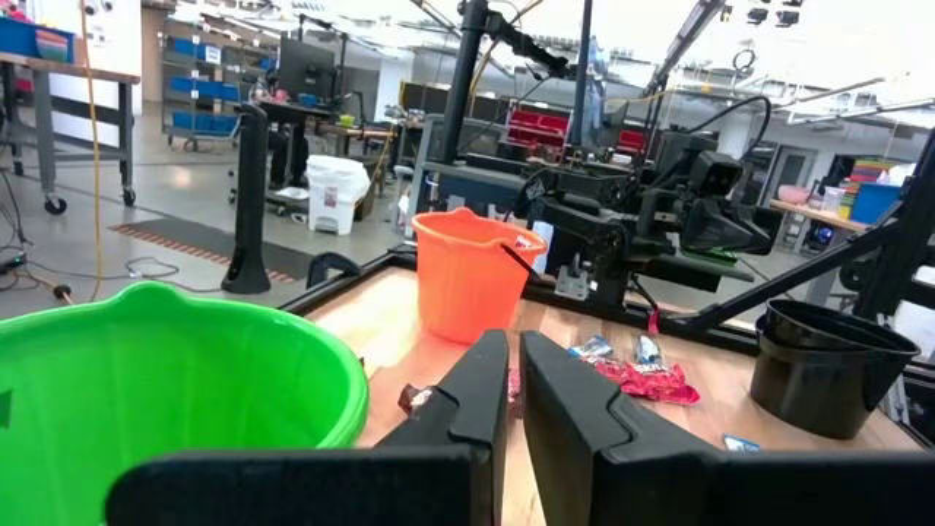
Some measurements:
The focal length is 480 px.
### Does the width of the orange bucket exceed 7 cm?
Yes.

